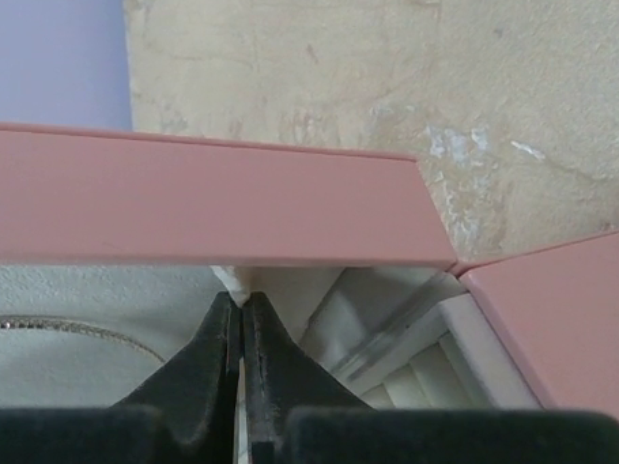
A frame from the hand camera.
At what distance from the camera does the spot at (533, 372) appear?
0.121 m
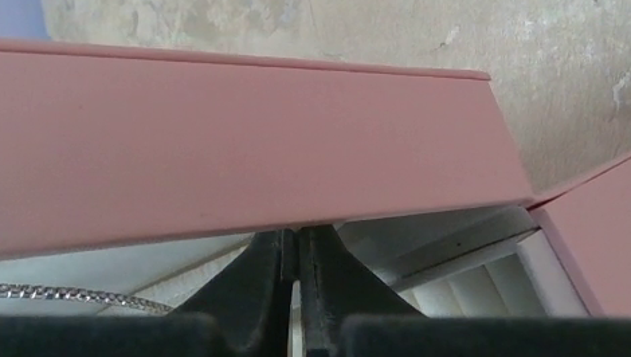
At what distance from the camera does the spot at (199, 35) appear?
0.341 m
